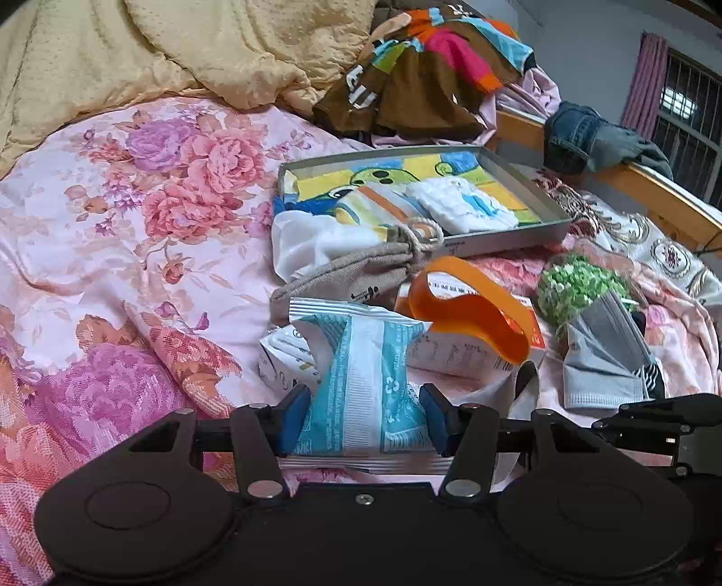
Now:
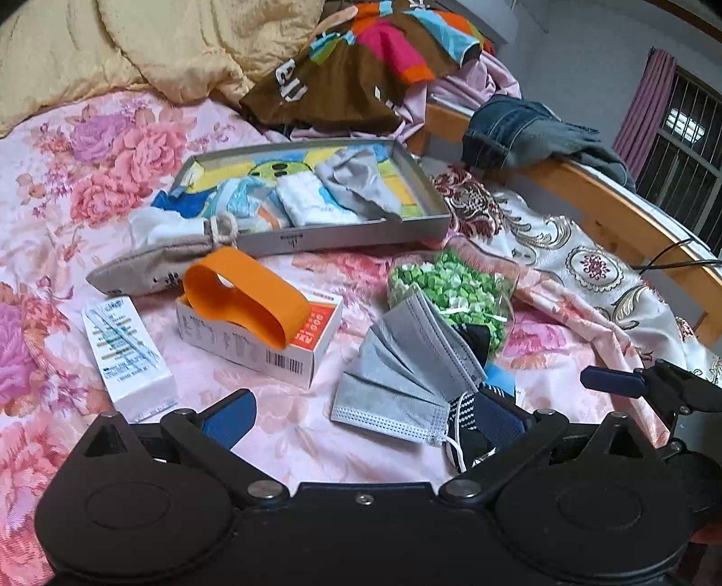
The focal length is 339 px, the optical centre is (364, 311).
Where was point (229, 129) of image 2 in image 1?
[308, 136]
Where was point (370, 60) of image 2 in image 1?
[444, 68]
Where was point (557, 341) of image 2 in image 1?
[660, 317]
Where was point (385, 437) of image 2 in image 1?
[603, 413]
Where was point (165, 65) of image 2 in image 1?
[223, 69]
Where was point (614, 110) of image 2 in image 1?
[615, 96]
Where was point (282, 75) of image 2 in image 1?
[352, 81]
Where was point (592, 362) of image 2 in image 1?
[685, 333]
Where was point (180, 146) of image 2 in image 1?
[258, 154]
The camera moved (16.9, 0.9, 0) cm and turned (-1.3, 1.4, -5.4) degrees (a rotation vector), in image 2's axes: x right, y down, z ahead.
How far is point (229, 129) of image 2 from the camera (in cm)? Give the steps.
In image 1: (308, 136)
Lens distortion: too large to triangulate
Depth by eye ≈ 52.8 cm
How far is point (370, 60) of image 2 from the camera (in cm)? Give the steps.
In image 1: (444, 68)
Lens distortion: too large to triangulate
Depth by eye ≈ 48.9 cm
